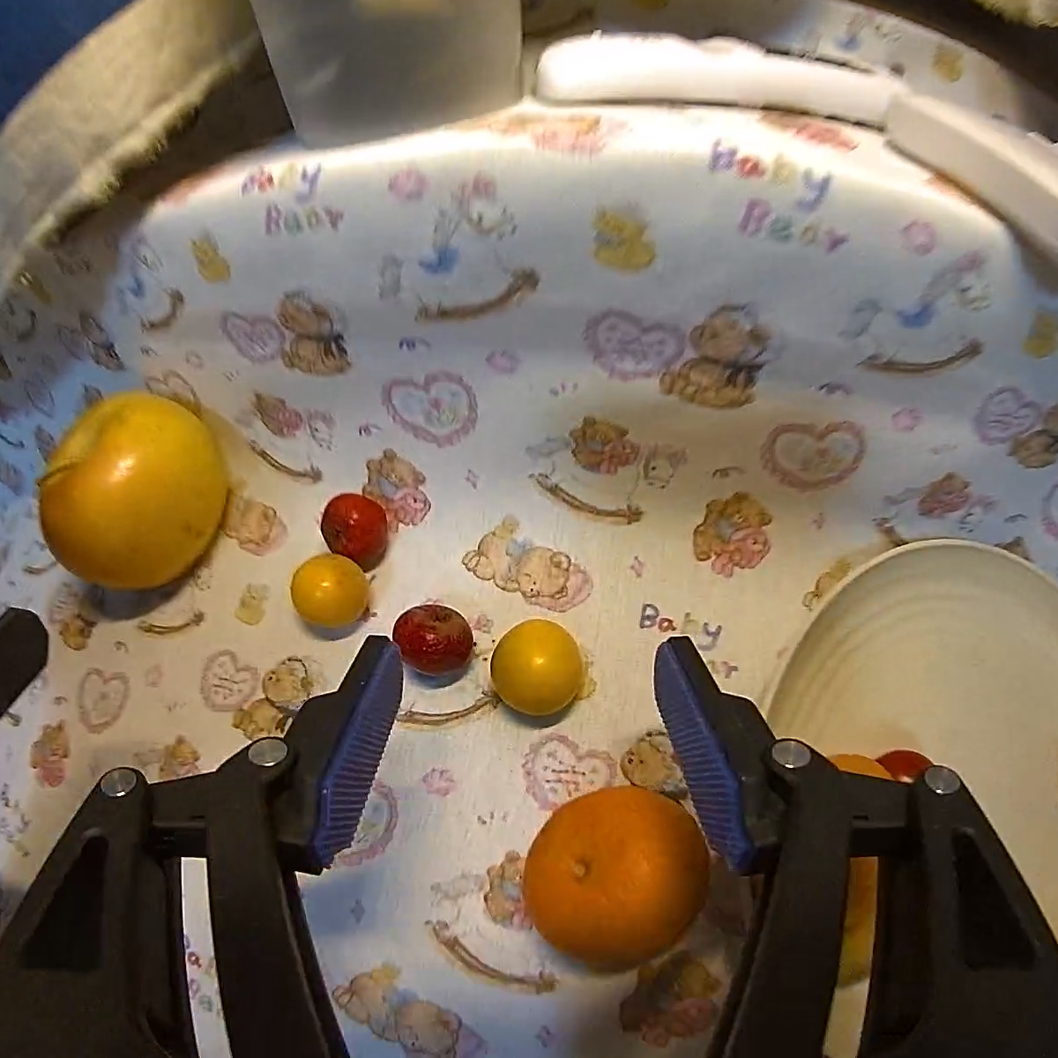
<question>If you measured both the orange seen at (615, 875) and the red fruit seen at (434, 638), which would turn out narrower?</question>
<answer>The red fruit</answer>
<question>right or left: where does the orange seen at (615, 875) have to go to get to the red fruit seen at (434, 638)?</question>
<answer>Left</answer>
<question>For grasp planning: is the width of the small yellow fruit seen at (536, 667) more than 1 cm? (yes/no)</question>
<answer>Yes</answer>
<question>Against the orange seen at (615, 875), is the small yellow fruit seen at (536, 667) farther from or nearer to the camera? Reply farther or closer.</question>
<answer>Farther</answer>
